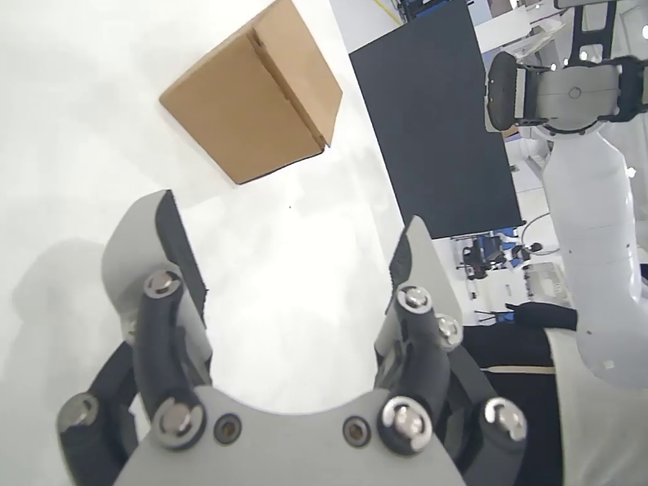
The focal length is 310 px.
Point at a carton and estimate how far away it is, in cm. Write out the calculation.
Position in the image: (257, 96)
Endpoints: (220, 43), (310, 158)
Span in pixels = √((310 − 220)² + (158 − 43)²) = 146 px
Actual span ≈ 8.5 cm
Distance from the camera = focal length × actual span / span in pixels = 310 × 8.5 / 146 = 18.0 cm
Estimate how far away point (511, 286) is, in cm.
562.9
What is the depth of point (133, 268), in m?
0.086
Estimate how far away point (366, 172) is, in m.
0.492
